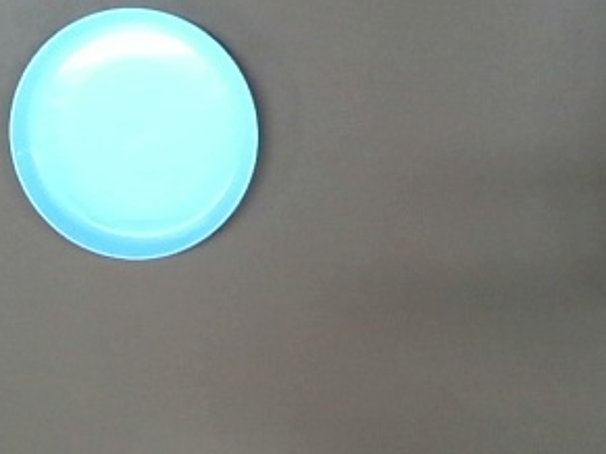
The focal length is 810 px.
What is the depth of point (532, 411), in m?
0.629
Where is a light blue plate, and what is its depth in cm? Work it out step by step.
Location: (134, 115)
Endpoints: (133, 9), (133, 259)
Span in the image = 259 - 9 = 250 px
True span: about 18.6 cm
Distance = focal length * true span / span in the image = 810 * 18.6 / 250 = 60.3 cm
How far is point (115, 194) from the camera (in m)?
0.617
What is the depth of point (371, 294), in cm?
62.3
